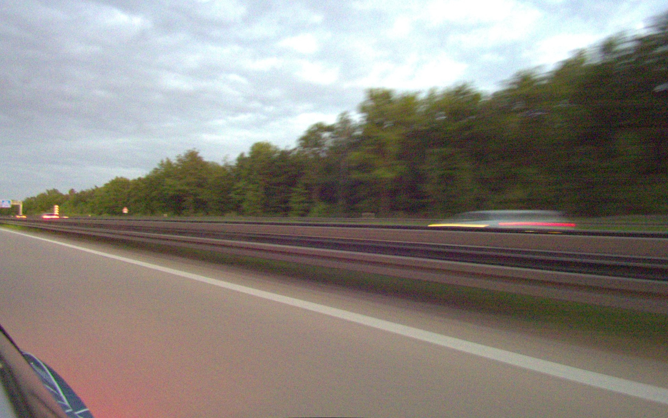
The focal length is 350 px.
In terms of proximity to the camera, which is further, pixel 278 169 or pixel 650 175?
pixel 278 169

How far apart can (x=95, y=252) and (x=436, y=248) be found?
13.6 m

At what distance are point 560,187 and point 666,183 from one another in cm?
748

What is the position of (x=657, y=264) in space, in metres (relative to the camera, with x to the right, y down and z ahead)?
(4.58, 0.77, 4.85)

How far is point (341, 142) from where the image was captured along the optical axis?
5508cm

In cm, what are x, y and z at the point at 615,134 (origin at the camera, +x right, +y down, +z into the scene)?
(2663, -663, 3221)

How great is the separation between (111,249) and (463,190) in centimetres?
3453

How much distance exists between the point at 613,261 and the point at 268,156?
6463 cm

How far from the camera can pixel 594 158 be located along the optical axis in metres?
33.0

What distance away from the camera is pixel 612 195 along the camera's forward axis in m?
31.9

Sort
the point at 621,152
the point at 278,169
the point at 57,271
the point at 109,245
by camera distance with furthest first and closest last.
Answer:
the point at 278,169 → the point at 621,152 → the point at 109,245 → the point at 57,271

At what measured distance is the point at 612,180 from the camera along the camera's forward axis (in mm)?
29847

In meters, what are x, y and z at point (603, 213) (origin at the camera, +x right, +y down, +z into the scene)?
(24.80, 0.51, 31.35)

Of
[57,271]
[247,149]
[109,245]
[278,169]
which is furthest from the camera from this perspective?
[247,149]

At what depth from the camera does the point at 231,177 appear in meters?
74.0

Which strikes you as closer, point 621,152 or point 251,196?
point 621,152

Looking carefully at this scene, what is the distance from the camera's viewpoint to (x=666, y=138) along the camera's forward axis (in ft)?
95.1

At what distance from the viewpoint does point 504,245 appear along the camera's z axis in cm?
456

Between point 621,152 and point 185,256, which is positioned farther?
point 621,152

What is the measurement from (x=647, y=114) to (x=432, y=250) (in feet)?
114

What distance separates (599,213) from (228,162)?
2518 inches

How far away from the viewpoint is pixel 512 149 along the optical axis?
3720 centimetres

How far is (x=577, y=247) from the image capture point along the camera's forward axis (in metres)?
4.02
